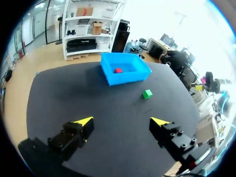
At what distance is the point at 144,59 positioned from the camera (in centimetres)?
228.3

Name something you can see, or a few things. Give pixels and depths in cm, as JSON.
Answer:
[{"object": "box", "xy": [125, 75], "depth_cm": 31.5}, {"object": "cube", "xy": [118, 70], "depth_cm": 35.7}]

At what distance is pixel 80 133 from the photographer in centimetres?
6.3

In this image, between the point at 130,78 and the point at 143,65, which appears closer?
the point at 130,78

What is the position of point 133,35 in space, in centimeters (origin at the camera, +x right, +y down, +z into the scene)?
(35.4, -164.1, 189.3)

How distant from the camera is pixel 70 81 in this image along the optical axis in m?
0.288

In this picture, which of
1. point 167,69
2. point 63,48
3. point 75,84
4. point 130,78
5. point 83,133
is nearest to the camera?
point 83,133

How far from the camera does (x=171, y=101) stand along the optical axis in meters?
0.395

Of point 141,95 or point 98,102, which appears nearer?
point 98,102

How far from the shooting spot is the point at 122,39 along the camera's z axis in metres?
1.713

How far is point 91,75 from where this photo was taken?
0.340 meters

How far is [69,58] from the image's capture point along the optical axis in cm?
134.3

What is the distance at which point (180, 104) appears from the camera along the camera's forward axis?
41.1 centimetres

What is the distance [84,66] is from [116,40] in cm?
173.1

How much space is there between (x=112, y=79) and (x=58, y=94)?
0.767 ft

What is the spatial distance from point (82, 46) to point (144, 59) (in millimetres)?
1811

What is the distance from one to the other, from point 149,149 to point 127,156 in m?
0.087

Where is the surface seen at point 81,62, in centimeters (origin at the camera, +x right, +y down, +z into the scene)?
(-84.7, -59.8, 142.1)
